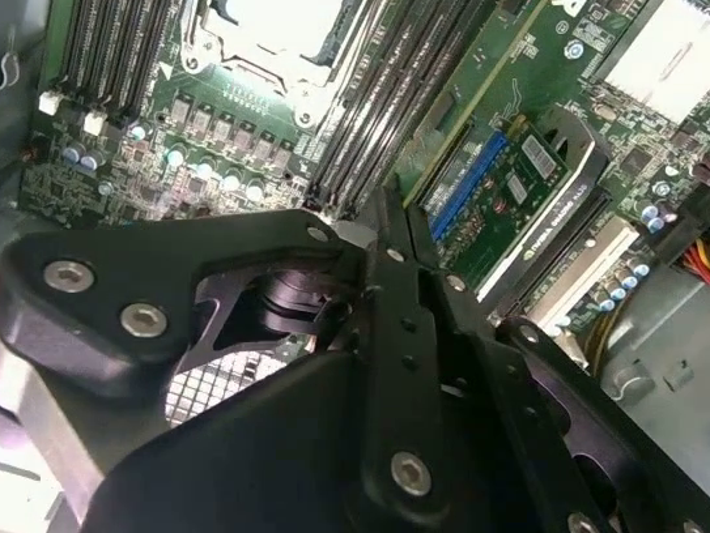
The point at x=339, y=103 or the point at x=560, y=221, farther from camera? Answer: I think the point at x=339, y=103.
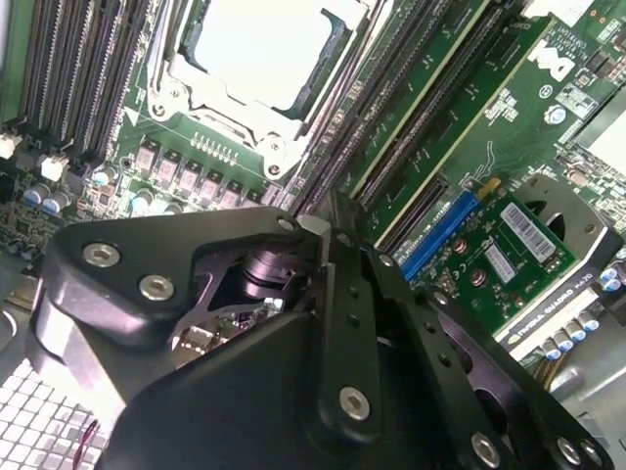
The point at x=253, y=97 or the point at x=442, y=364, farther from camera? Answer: I think the point at x=253, y=97.
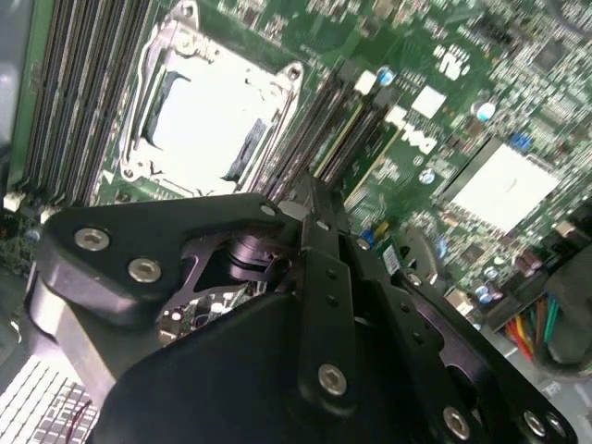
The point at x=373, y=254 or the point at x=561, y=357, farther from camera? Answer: I think the point at x=561, y=357.
